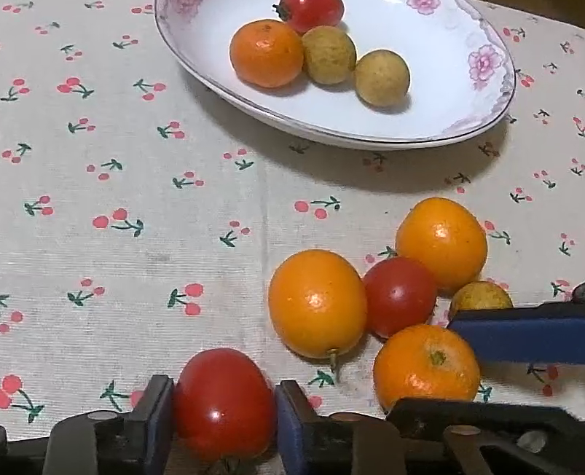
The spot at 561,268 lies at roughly 0.234 meters from the camera.
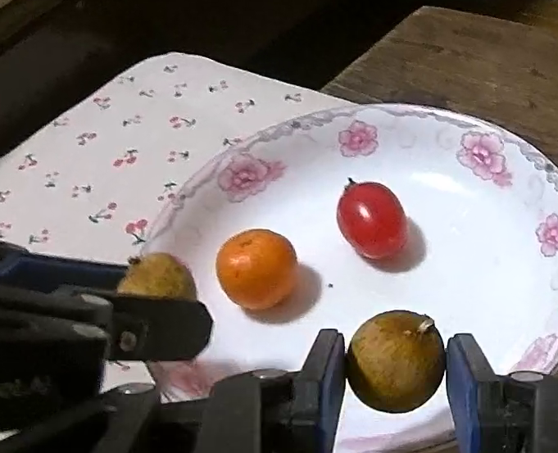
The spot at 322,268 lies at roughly 0.270 meters from the camera.
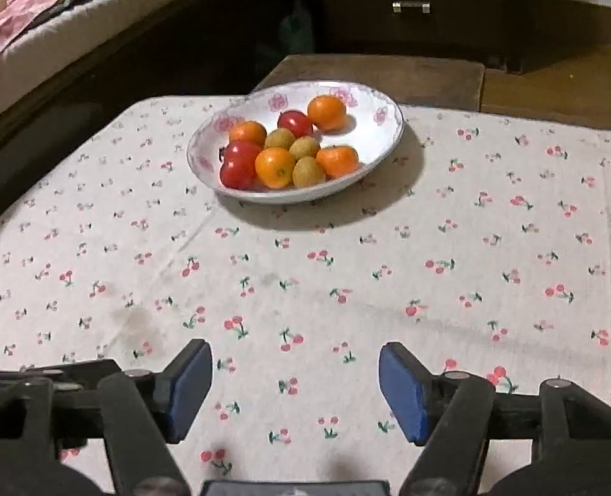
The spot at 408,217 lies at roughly 0.337 meters from the camera.
